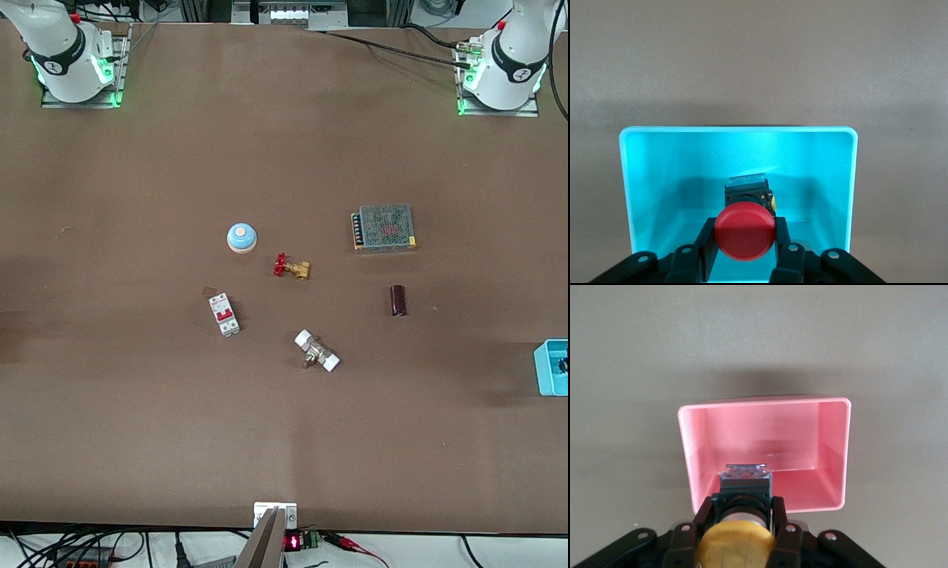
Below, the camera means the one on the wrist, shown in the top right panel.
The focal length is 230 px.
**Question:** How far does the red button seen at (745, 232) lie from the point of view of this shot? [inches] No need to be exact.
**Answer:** 5 inches.

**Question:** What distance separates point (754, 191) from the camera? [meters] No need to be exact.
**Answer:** 0.17 meters.

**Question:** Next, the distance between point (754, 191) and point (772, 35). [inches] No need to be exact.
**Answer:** 5 inches.

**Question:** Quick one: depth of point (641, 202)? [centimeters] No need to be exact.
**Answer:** 15 centimeters.

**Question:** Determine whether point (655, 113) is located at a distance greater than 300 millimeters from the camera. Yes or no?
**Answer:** No.

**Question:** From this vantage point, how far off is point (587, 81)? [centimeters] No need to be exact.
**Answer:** 20 centimeters.

